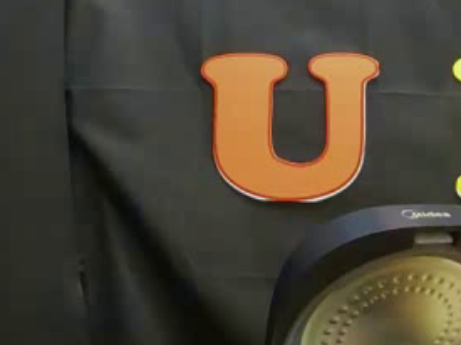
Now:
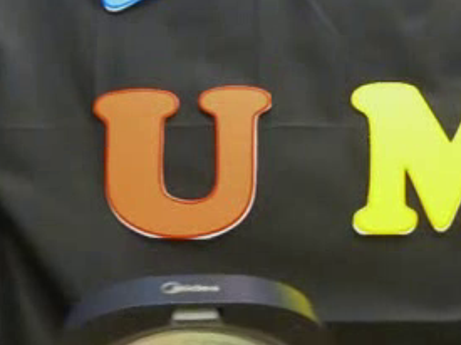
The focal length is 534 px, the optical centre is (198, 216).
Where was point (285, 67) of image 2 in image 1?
[390, 38]
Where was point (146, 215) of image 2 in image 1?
[255, 177]
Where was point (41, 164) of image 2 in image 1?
[146, 126]
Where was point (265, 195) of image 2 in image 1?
[373, 159]
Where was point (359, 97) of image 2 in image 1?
[460, 69]
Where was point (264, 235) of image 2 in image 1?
[372, 199]
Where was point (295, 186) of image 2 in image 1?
[401, 152]
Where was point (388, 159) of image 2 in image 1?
out of view
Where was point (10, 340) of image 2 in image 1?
[106, 308]
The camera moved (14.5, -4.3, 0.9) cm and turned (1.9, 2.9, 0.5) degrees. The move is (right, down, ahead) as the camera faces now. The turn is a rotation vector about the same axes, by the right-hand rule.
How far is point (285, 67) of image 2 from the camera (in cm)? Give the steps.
Same point in image 1: (390, 38)
Lens distortion: too large to triangulate
Depth ≈ 87.0 cm
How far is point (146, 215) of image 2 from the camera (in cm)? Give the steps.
Same point in image 1: (255, 177)
Lens distortion: too large to triangulate
Depth ≈ 92.5 cm
